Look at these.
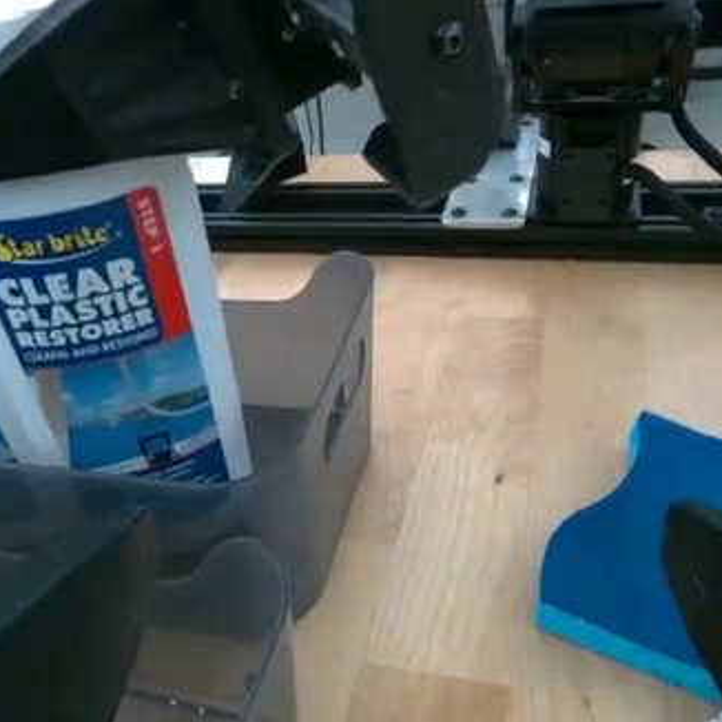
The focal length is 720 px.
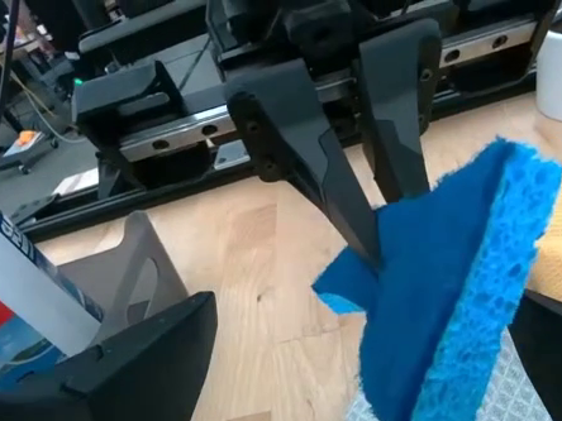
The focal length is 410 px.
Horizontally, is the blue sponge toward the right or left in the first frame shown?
right

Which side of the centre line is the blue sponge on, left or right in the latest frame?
right

